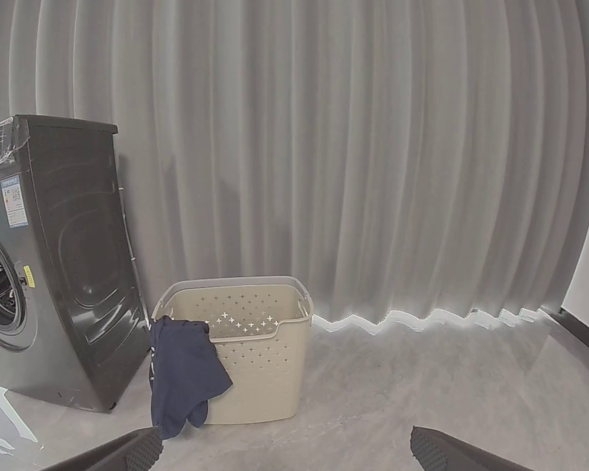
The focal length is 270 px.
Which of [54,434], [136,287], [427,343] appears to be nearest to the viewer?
[54,434]

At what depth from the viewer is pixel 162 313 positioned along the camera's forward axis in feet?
1.968

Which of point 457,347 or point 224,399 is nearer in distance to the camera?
point 224,399

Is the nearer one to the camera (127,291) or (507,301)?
(127,291)

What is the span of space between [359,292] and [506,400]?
0.721 meters

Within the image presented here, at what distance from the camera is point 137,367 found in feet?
2.585

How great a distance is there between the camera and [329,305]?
3.686 ft

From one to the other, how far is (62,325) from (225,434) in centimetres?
52.0

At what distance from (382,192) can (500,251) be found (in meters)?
0.672

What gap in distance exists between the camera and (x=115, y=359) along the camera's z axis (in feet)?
2.205

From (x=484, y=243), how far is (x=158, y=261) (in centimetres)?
142.4

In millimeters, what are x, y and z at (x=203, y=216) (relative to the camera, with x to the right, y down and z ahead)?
(-355, -85, 1032)

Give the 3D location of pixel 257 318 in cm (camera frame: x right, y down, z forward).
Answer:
(-11.6, 25.3, 79.2)

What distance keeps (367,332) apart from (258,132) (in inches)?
35.88

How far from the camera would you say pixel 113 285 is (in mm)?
719

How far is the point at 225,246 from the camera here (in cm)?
107.6

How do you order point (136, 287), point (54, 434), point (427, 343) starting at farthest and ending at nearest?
point (427, 343)
point (136, 287)
point (54, 434)

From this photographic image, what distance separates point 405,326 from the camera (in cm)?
114.4

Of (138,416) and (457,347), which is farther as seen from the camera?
(457,347)

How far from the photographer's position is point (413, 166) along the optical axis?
96.9 centimetres

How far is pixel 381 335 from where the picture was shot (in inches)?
42.16

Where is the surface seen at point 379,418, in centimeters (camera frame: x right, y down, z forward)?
(26.2, 52.4, 64.5)

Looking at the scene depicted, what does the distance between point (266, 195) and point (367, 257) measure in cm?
47.4
